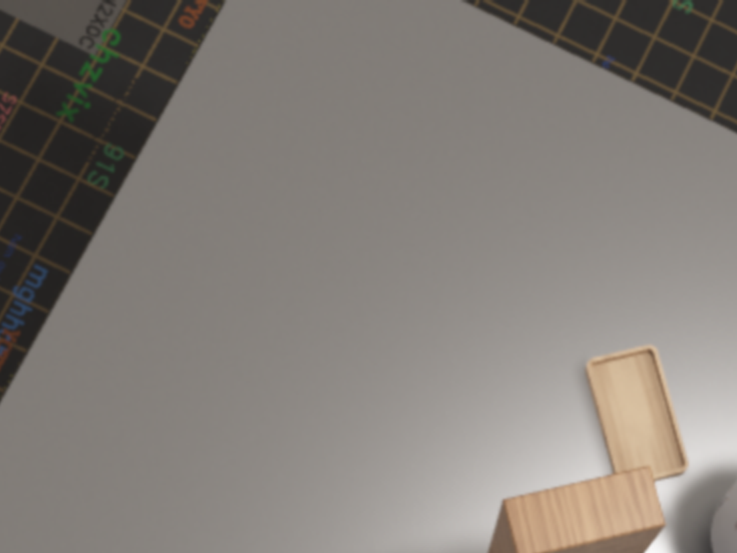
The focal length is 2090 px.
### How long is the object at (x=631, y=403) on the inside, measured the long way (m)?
0.063

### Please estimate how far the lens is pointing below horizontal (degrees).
73

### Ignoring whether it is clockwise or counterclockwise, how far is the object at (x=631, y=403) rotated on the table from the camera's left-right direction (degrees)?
76

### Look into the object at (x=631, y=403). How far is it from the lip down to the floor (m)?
0.008

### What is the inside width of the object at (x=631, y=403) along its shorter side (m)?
0.033

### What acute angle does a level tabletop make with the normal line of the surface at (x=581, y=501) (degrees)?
90

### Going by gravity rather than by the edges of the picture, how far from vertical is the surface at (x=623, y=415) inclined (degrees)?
90

